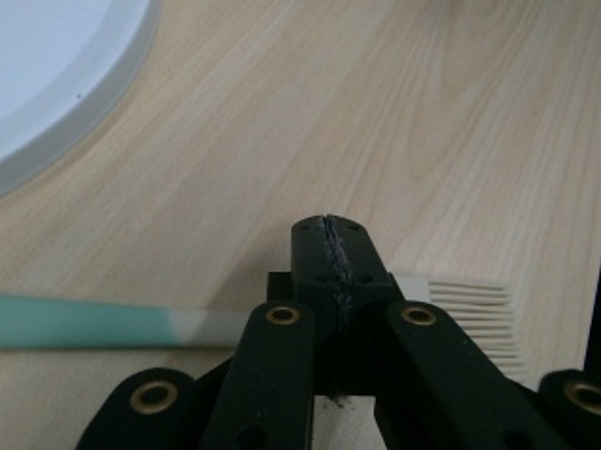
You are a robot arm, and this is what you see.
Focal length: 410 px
1. Of the spot at pixel (0, 38) and the spot at pixel (312, 23), which has the smaller depth?
the spot at pixel (0, 38)
2. Of the spot at pixel (417, 323) and the spot at pixel (370, 62), which has the smaller depth?
the spot at pixel (417, 323)
3. Of the spot at pixel (329, 194) and the spot at pixel (571, 387), which has the smaller depth?
the spot at pixel (571, 387)
4. how far away is the spot at pixel (77, 317) from the camera in this shot
Answer in millimetres.
approx. 97 millimeters
5. The spot at pixel (571, 387) to the spot at pixel (329, 194), how far in millimetres?
approx. 83 millimeters
6. Distance, the spot at pixel (77, 317) to the spot at pixel (0, 38) in millimetres?
approx. 89 millimeters
